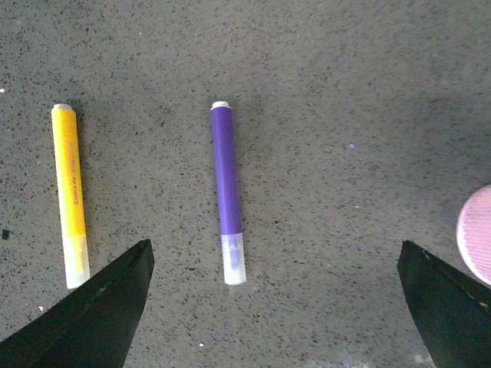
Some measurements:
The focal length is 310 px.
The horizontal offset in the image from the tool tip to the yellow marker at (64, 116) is 13.9 cm to the left.
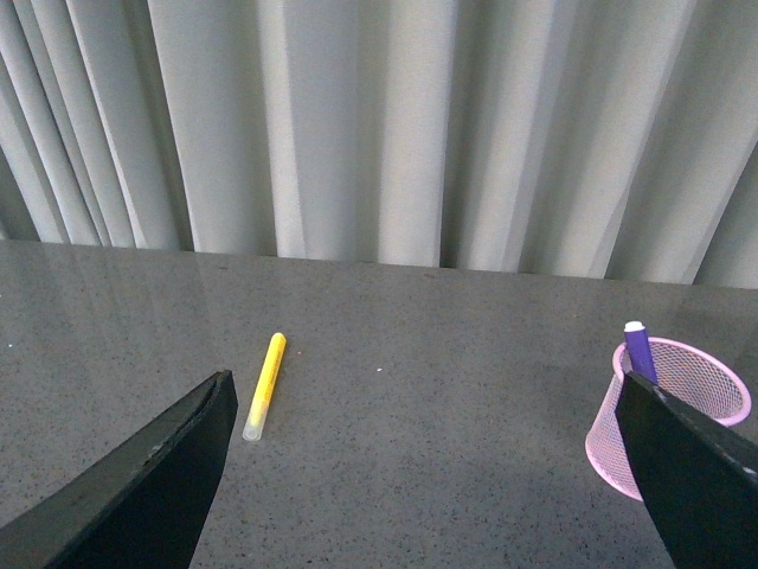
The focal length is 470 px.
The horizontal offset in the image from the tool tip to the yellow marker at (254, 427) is 11.5 cm to the left.
